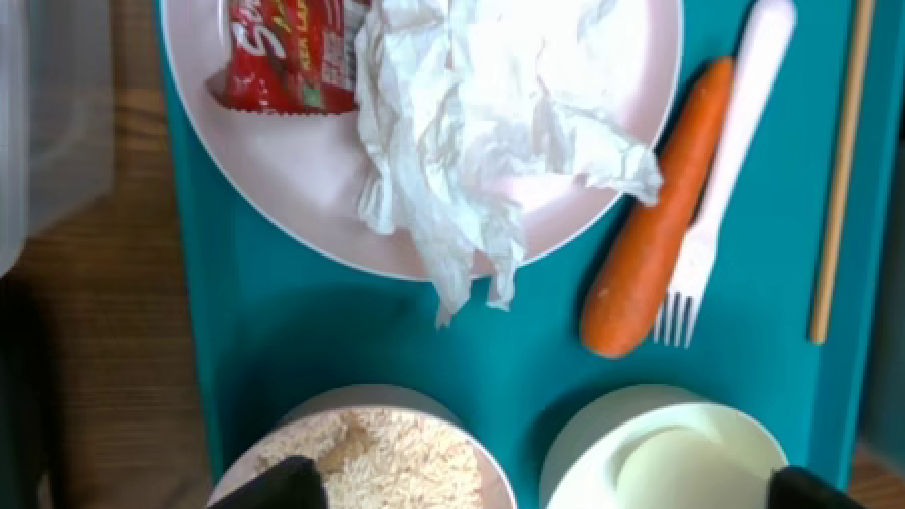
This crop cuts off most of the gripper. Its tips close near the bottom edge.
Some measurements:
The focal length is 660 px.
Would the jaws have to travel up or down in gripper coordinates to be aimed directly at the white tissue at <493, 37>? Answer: The gripper should go up.
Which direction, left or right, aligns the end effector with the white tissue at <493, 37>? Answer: Left, that's it.
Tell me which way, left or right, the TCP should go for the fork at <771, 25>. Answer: Right.
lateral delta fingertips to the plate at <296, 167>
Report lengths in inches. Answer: Roughly 3.8 inches to the left.
